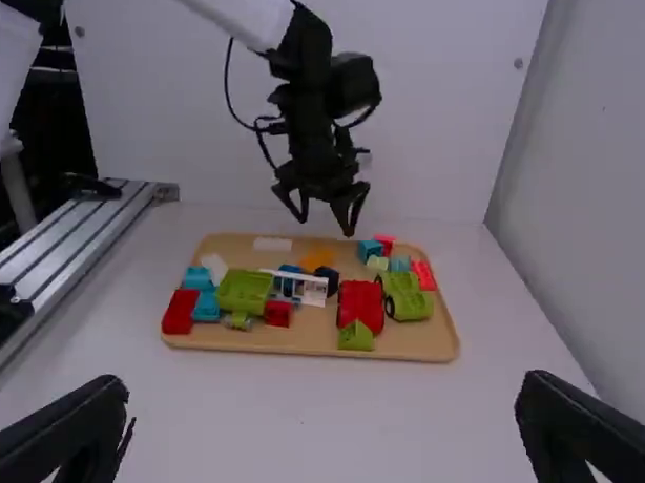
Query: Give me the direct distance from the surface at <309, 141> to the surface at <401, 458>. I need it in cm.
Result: about 36.4 cm
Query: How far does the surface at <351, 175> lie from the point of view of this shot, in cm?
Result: about 53.7 cm
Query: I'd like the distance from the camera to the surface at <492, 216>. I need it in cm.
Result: about 86.0 cm
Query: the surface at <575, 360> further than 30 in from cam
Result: no
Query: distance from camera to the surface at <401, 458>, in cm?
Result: about 39.5 cm
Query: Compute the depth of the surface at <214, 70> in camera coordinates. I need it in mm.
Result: about 711 mm
